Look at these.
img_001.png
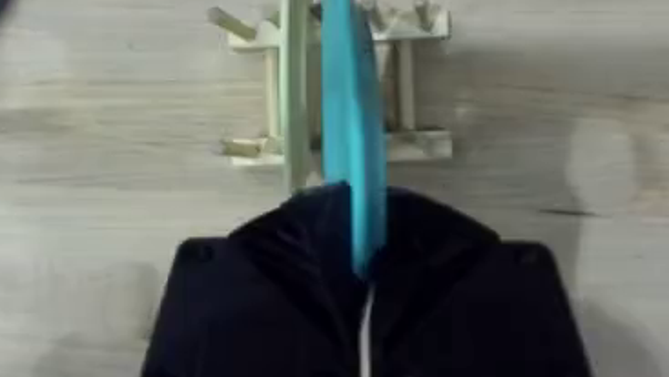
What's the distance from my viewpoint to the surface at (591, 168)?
roughly 36.3cm
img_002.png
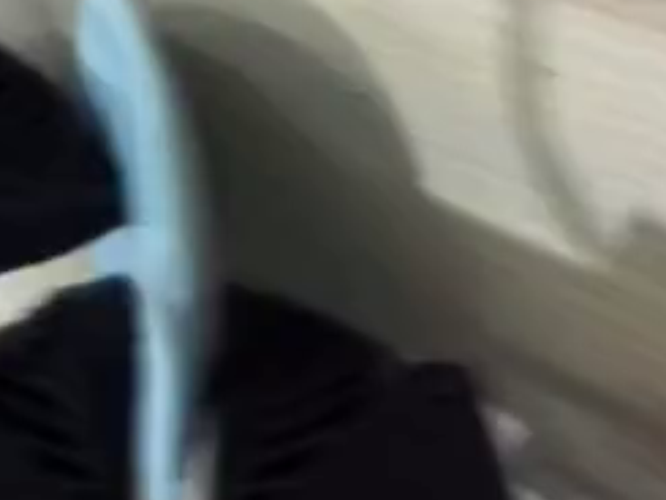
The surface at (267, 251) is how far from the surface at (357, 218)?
roughly 3.1cm
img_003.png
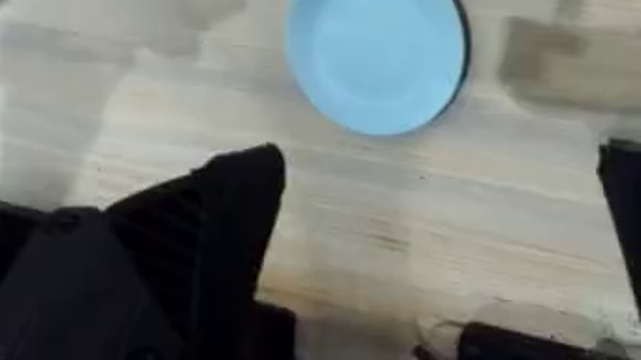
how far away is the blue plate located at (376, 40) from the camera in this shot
roughly 40.6cm
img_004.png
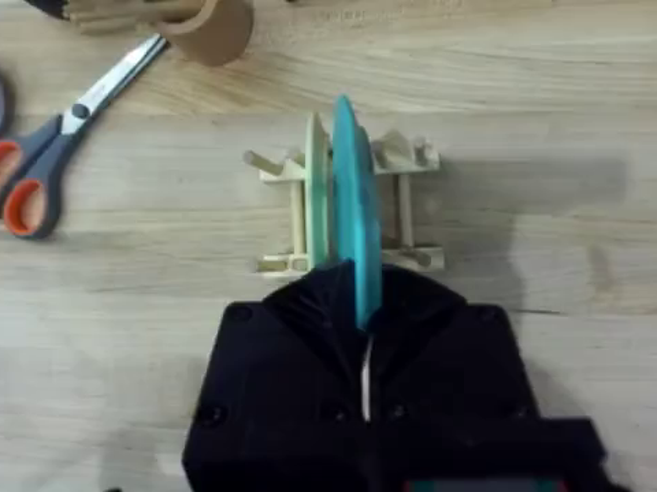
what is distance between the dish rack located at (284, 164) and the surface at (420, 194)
roughly 9.9cm
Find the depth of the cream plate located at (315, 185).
roughly 23.2cm
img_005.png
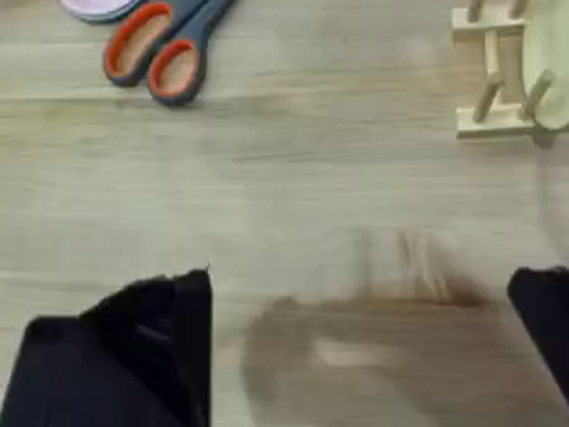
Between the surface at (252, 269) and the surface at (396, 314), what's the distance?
roughly 9.7cm
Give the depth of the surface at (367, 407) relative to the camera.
roughly 41.6cm
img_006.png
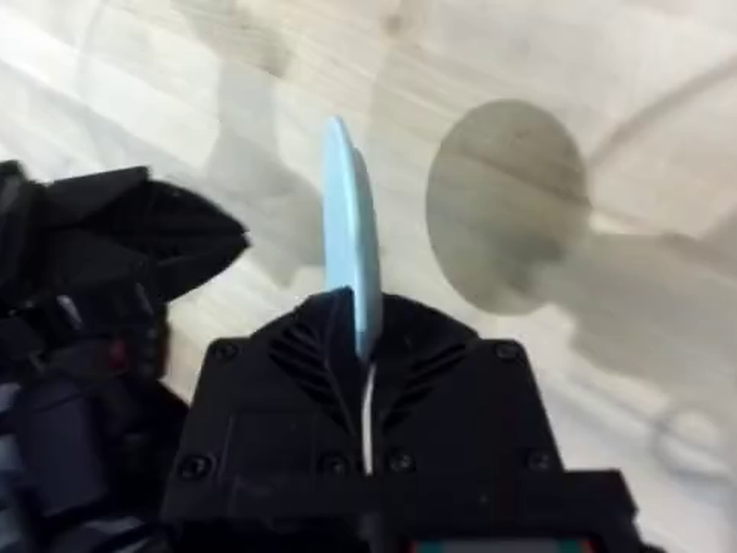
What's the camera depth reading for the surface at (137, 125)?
roughly 45.9cm
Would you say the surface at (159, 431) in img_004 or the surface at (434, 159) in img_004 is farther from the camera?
the surface at (159, 431) in img_004
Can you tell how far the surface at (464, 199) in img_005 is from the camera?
roughly 43.7cm
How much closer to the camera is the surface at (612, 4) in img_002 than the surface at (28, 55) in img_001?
26.6cm
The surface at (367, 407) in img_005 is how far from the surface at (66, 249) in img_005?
roughly 23.2cm
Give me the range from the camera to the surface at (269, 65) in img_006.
roughly 36.7cm
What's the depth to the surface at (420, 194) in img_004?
roughly 35.0cm
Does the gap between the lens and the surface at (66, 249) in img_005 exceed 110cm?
nope
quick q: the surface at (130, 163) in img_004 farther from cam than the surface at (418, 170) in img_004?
yep
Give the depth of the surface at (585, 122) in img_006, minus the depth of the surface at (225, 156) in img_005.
-19.1cm
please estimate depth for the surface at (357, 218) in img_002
roughly 20.7cm
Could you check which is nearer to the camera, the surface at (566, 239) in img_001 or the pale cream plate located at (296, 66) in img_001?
the pale cream plate located at (296, 66) in img_001
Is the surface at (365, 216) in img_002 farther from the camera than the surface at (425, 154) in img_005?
nope
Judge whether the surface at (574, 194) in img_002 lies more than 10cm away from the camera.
yep
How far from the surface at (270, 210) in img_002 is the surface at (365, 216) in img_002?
roughly 2.8cm
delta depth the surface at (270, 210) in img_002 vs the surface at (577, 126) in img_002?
roughly 5.7cm
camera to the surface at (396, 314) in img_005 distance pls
roughly 42.6cm
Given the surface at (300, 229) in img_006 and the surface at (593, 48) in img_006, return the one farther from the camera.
the surface at (300, 229) in img_006
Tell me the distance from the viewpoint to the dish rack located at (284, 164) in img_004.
roughly 35.4cm
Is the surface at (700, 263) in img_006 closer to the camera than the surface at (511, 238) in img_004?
yep
